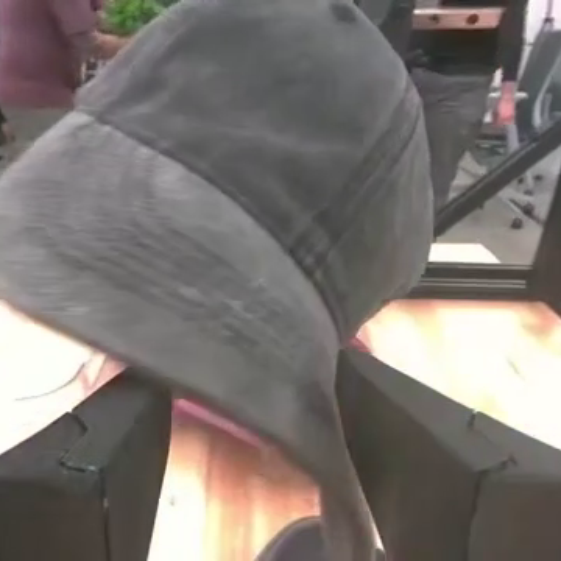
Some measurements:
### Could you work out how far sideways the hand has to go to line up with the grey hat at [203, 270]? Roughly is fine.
Left 1 centimetre

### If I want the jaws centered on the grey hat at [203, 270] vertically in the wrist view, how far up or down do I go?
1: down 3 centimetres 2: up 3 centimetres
2

